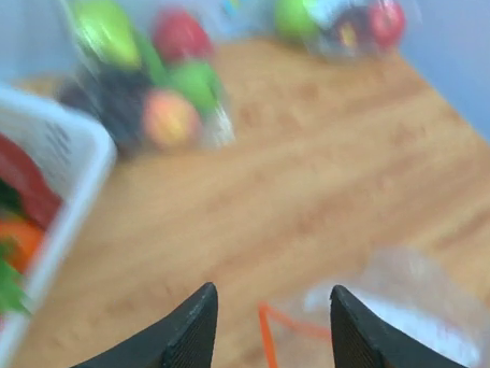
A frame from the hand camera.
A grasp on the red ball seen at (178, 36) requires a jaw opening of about 67 millimetres.
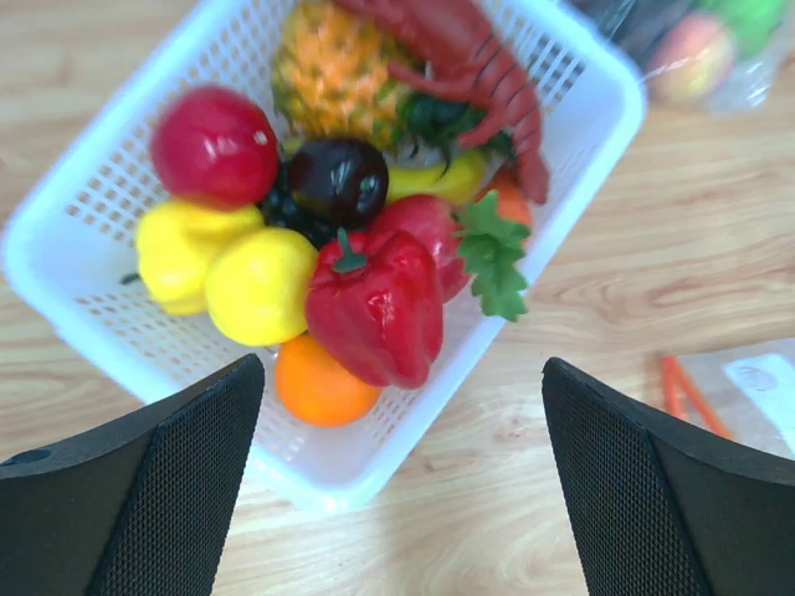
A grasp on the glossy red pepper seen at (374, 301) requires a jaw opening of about 77 millimetres.
